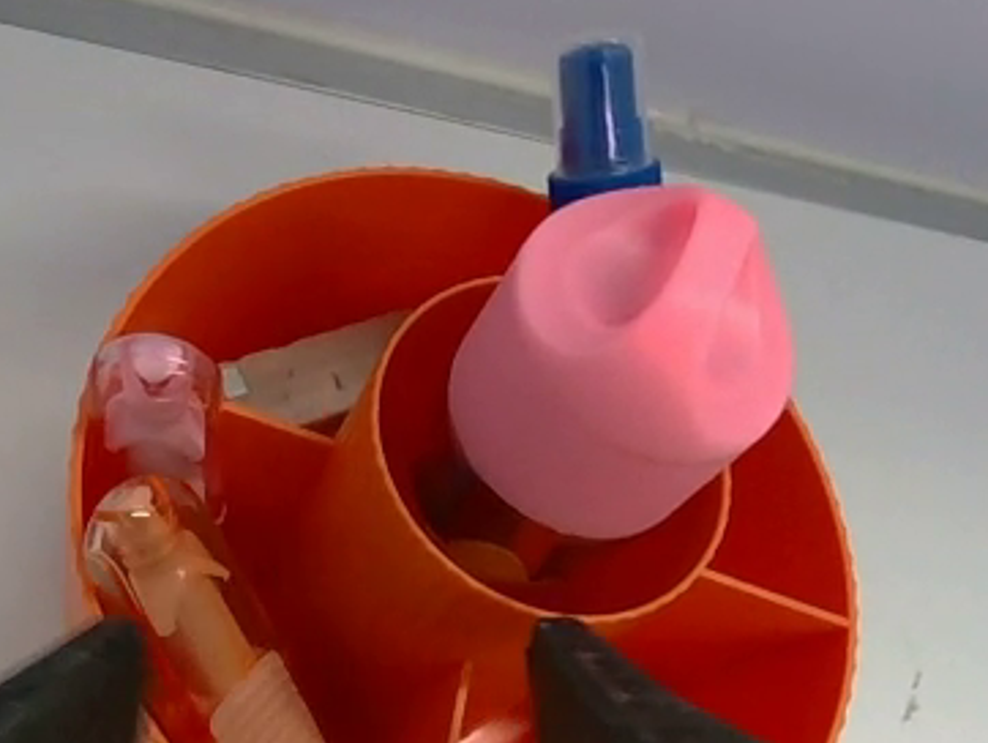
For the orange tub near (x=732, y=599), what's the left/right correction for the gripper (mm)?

Right by 72 millimetres.

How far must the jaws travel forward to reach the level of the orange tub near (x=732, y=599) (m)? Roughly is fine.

0.03 metres.

